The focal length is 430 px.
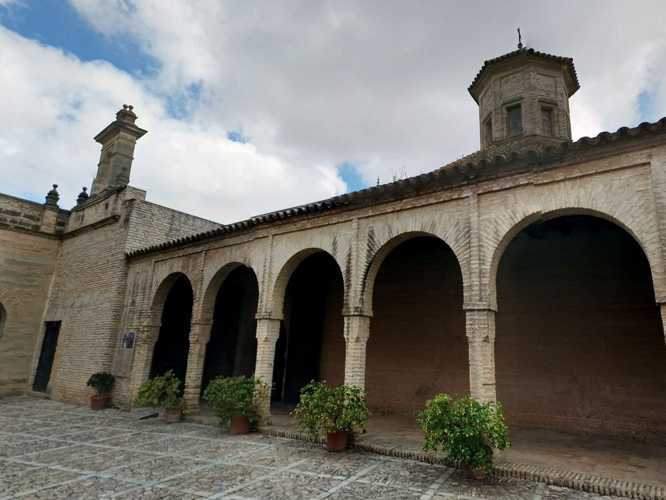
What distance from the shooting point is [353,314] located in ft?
26.7

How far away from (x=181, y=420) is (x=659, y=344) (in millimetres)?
10165

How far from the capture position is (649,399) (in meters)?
8.03

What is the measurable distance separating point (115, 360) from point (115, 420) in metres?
2.72

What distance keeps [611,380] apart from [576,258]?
8.13 ft

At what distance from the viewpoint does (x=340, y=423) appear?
7268mm

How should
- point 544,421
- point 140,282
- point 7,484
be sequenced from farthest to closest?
point 140,282
point 544,421
point 7,484

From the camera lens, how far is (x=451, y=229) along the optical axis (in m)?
7.53

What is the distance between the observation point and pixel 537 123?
39.0ft

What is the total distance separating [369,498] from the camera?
511cm

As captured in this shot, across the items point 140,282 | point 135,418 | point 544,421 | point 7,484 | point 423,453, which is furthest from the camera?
point 140,282

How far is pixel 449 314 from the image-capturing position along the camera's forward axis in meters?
10.6

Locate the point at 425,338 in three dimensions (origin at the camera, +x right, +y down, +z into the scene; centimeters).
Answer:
(231, 222, 1088)

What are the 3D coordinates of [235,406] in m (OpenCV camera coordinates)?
(-1.98, 3.17, 8.68)

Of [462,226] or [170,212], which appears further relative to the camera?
[170,212]

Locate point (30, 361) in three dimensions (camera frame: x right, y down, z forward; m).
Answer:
(-10.84, 3.97, 15.12)

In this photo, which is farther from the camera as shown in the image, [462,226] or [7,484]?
[462,226]

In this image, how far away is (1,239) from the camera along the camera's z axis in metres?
14.8

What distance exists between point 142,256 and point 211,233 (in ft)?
11.0

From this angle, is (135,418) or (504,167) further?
(135,418)

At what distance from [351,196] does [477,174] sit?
96.8 inches

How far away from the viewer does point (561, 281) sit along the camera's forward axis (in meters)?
9.32

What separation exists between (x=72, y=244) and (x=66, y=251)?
1.51 ft
